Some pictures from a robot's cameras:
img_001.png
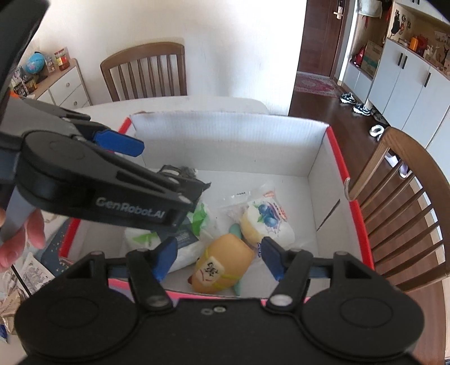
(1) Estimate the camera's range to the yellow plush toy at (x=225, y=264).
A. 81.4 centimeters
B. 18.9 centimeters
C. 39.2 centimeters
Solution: B
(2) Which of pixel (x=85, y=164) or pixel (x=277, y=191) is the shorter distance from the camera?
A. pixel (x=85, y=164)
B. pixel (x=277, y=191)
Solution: A
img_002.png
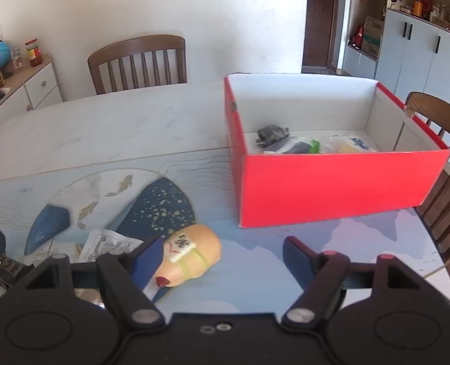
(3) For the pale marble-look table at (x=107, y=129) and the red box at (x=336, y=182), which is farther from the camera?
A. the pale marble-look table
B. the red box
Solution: A
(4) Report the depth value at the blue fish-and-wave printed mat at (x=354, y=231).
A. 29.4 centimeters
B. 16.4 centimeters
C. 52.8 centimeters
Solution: A
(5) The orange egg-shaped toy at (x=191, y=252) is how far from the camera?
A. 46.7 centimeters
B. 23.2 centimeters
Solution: B
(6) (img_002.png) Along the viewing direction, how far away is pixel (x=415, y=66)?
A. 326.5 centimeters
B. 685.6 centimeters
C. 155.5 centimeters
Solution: C
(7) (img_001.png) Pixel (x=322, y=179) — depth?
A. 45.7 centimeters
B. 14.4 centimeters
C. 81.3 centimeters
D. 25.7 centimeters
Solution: D
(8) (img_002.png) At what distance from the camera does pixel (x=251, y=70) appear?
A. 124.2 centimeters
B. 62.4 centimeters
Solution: A
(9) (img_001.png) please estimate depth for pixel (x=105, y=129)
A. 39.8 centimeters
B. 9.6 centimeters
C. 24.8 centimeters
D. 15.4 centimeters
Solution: D
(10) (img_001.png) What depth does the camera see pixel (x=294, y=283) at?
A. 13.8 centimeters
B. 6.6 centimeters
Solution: B
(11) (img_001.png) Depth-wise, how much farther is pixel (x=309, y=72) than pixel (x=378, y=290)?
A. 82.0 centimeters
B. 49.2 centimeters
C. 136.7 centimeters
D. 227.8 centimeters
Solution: D
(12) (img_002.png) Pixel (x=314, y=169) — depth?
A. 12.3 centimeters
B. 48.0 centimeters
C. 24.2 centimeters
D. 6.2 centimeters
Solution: C
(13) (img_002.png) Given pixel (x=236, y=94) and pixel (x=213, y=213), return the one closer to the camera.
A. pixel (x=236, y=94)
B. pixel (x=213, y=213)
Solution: B
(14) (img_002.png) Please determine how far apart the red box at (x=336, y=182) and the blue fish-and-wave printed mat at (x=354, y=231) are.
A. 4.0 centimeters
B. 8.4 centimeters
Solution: B
